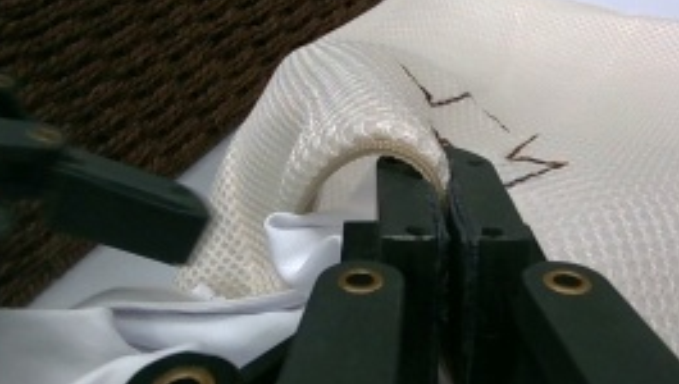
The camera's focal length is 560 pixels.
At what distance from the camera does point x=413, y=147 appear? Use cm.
10.6
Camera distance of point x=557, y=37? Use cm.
30.9
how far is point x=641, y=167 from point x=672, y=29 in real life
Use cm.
10.9
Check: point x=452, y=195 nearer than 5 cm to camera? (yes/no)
no
